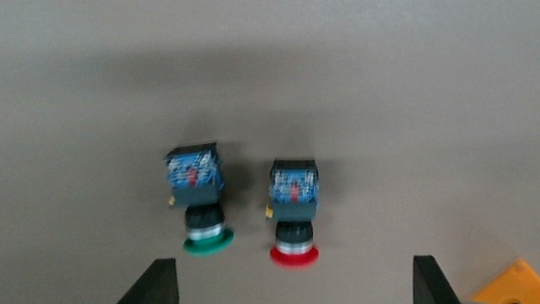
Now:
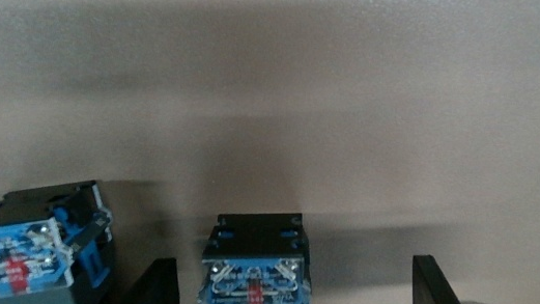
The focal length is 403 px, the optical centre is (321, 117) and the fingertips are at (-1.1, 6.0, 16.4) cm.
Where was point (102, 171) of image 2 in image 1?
[219, 137]
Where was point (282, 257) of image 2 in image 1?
[307, 171]
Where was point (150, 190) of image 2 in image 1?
[241, 147]
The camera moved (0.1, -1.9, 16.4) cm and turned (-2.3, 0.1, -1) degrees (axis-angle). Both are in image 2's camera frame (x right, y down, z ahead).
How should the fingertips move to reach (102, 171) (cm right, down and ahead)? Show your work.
Match in image 1: (219, 137)
Lens distortion: small
With the camera's turn undone = (219, 137) rotated by (2.3, -0.1, 1) degrees = (218, 119)
Parallax in x = 218 − 102 = 116 px
Pixels from centre = 218 − 321 = -103 px
Depth = (focal length × move right − pixels from centre × move ahead) ÷ parallax = (403 × 0.1 − (-103) × 16.4) ÷ 116 = (40.3 − (-1689.2)) ÷ 116 = 1729.5 ÷ 116 = 14.9 cm
Right of the camera = (x − centre x) × depth ÷ focal length = (102 − 321) × 14.9 ÷ 403 = -8.1 cm
Down from the camera = (y − centre y) × depth ÷ focal length = (171 − 117) × 14.9 ÷ 403 = 2.0 cm
From the fingertips = (right, down, depth) − fingertips = (-8.1, 2.0, 14.9) − (-1.1, 6.0, 16.4) = (-7.0, -4.0, -1.5) cm
Is that point where the fingertips would close? no
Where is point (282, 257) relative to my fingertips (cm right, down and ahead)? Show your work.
Match in image 1: (307, 171)
Lens distortion: small
With the camera's turn undone = (307, 171) rotated by (2.3, -0.1, 1) degrees = (306, 154)
Parallax in y = 154 − 257 = -103 px
Pixels from centre = 154 − 117 = 37 px
Depth = (focal length × move down − pixels from centre × move ahead) ÷ parallax = (403 × (-1.9) − 37 × 16.4) ÷ (-103) = (-765.7 − 606.8) ÷ (-103) = -1372.5 ÷ (-103) = 13.3 cm
Right of the camera = (x − centre x) × depth ÷ focal length = (282 − 321) × 13.3 ÷ 403 = -1.3 cm
Down from the camera = (y − centre y) × depth ÷ focal length = (257 − 117) × 13.3 ÷ 403 = 4.6 cm
From the fingertips = (right, down, depth) − fingertips = (-1.3, 4.6, 13.3) − (-1.1, 6.0, 16.4) = (-0.2, -1.4, -3.1) cm
Is that point where the fingertips would close? maybe
